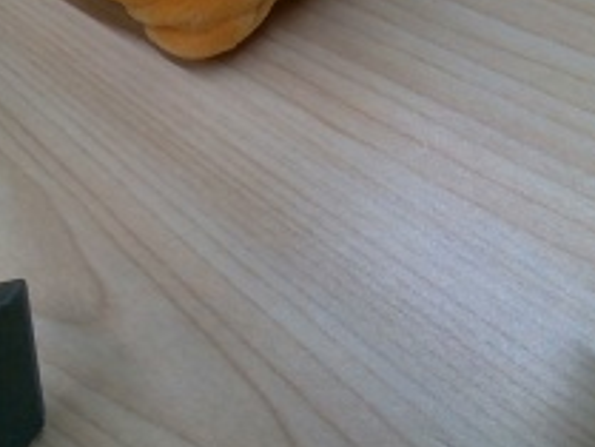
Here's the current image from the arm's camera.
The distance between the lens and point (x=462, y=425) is 94 mm.
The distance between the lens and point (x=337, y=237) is 110 mm.
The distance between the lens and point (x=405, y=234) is 111 mm.
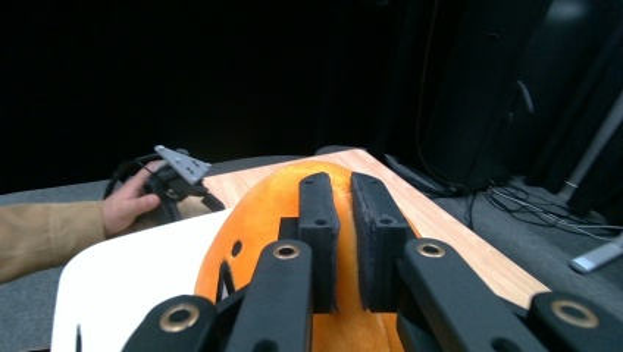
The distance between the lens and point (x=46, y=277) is 1078 mm.
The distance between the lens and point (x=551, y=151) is 1970 mm.
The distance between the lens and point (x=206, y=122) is 1463 mm.
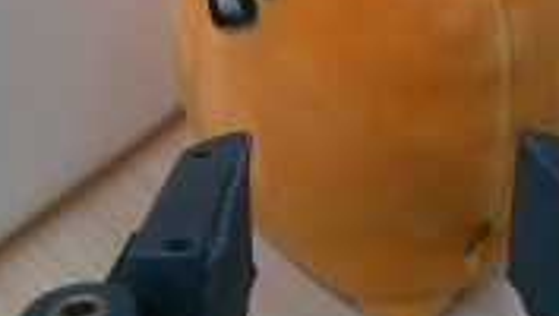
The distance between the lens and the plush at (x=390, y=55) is 138 mm.
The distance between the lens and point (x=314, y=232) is 174 mm.
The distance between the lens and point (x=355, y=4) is 136 mm.
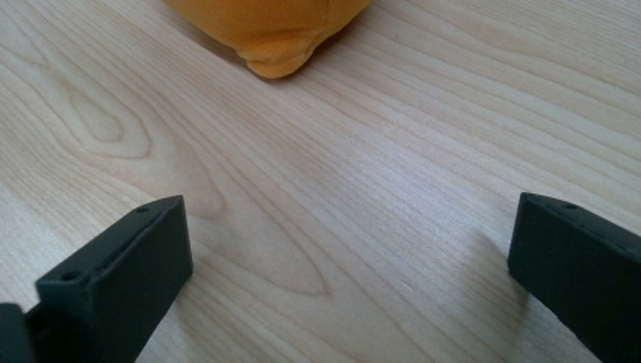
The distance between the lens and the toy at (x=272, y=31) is 107 mm.
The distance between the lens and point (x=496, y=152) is 114 mm.
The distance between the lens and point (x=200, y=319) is 89 mm.
